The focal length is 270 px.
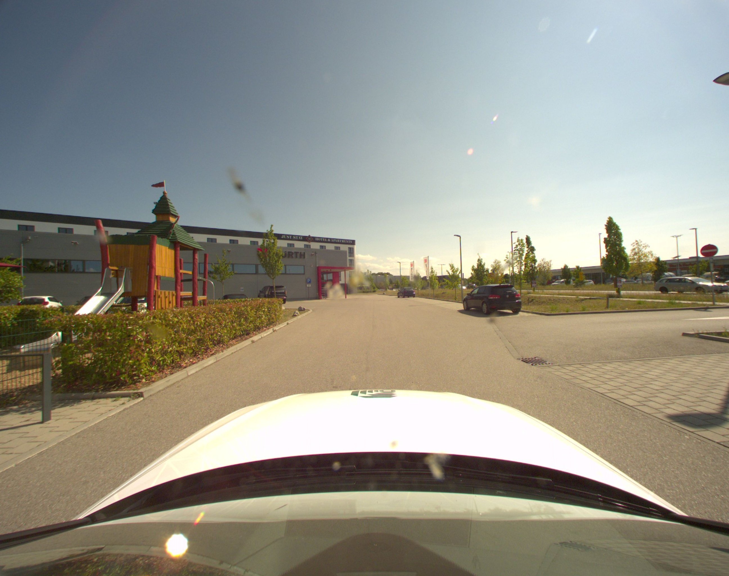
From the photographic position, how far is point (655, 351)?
5.62 m

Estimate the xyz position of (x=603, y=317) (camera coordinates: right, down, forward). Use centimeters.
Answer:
(911, 120, 1061)

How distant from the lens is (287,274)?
34.2 m

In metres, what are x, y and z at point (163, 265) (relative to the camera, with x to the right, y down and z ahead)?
(-6.78, -0.68, 8.98)

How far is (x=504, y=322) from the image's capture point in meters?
10.5

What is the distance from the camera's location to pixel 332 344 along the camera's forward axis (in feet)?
24.0

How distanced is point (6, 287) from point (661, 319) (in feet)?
70.9

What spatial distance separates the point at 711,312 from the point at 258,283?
34.4 meters

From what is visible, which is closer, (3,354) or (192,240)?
(3,354)

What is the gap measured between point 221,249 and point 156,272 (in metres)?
24.0

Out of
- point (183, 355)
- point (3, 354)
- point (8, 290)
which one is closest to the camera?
point (3, 354)

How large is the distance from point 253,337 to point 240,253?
26.0 meters

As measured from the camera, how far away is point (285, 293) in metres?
27.8

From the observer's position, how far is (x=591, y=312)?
474 inches

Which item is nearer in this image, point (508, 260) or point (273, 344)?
point (273, 344)

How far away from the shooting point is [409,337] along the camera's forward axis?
808 centimetres

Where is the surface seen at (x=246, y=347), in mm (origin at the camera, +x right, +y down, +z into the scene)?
(-3220, 1585, 7150)

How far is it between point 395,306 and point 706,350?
51.0ft

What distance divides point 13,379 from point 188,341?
281cm

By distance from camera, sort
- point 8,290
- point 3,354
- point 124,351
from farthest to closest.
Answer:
point 8,290
point 124,351
point 3,354

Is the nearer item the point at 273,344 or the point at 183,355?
the point at 183,355

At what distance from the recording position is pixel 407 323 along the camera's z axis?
11025mm

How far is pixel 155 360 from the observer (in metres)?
4.65
